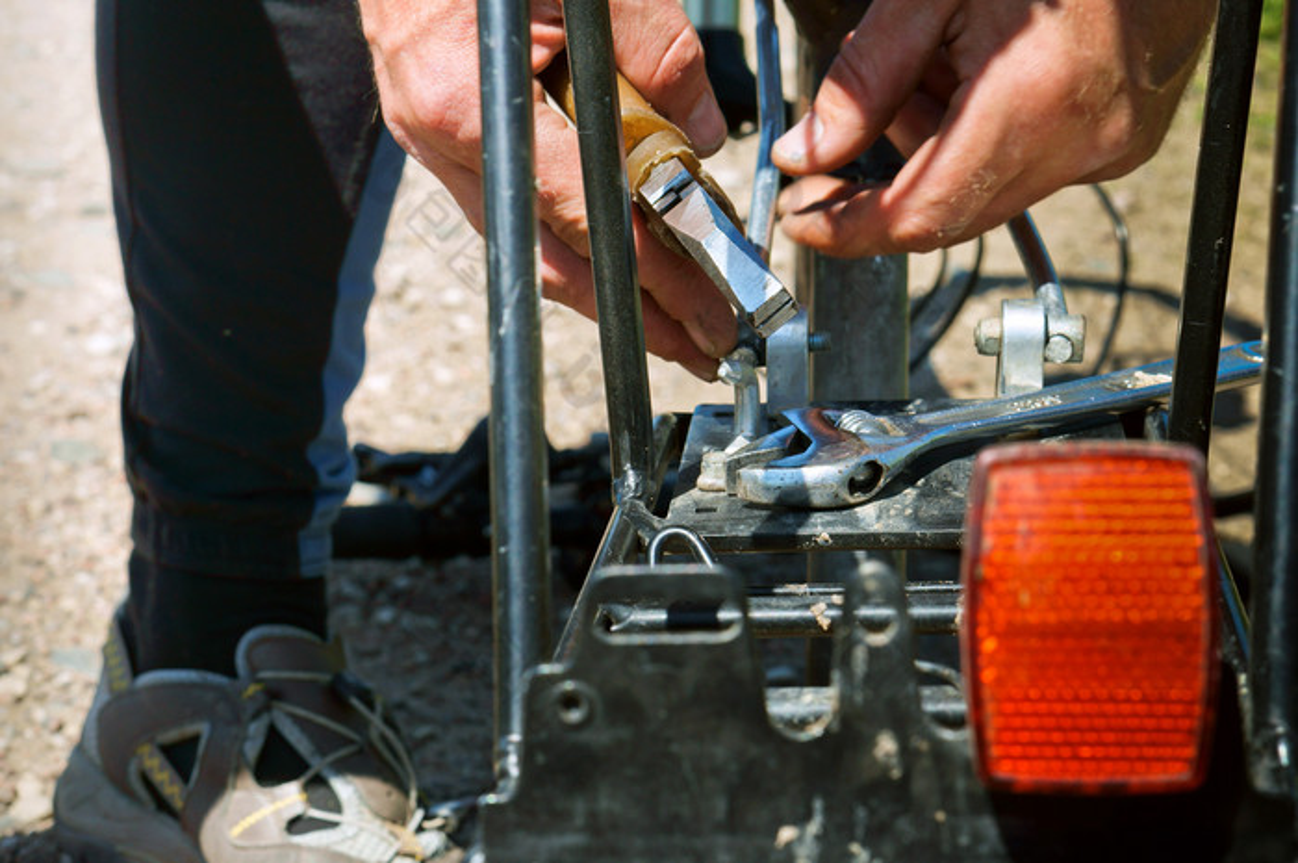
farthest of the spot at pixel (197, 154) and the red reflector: spot at pixel (197, 154)
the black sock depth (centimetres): 88.9
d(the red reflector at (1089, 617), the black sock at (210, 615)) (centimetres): 50.9
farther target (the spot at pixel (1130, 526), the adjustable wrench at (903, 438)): adjustable wrench at (903, 438)
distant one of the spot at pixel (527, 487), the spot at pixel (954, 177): spot at pixel (954, 177)
